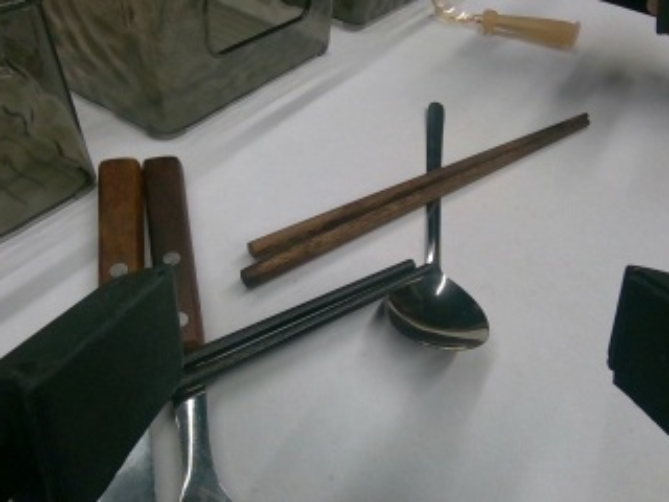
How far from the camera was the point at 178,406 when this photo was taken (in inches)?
5.43

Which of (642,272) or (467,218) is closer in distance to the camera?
(642,272)

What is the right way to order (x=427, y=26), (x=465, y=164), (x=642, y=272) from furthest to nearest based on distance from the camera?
(x=427, y=26) > (x=465, y=164) > (x=642, y=272)

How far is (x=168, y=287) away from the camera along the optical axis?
0.08 meters

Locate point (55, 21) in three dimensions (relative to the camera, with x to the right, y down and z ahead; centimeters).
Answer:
(-12.8, -10.6, 21.3)

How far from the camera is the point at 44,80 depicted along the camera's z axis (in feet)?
0.52

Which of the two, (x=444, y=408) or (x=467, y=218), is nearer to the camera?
(x=444, y=408)

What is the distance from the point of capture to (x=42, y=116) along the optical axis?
0.16 metres

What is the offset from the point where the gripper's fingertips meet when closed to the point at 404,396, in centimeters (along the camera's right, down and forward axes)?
(0.9, 4.2, 4.0)

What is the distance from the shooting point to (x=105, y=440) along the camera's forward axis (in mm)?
65

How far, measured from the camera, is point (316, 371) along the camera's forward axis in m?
0.15

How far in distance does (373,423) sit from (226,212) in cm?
10.8

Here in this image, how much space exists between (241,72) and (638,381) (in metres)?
0.23

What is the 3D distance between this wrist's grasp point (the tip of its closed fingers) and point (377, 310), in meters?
0.06

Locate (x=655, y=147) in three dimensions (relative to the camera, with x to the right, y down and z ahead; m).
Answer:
(0.210, -0.068, 0.286)

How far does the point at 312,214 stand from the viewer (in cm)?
20.6

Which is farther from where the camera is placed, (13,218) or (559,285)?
(559,285)

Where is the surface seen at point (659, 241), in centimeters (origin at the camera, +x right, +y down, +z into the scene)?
(16.7, -0.5, 22.4)

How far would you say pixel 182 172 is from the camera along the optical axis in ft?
0.66

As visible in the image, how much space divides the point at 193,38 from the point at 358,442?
0.601 feet

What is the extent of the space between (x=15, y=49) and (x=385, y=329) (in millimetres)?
153

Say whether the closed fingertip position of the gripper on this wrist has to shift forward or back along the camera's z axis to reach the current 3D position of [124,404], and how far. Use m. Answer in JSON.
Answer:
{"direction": "back", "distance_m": 0.044}

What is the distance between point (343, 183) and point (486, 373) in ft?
0.36

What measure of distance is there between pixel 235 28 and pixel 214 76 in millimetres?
94

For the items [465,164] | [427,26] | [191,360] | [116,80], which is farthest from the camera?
[427,26]

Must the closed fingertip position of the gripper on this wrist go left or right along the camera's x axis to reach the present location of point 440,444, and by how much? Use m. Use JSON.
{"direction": "right", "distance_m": 0.019}

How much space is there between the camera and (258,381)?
0.492 ft
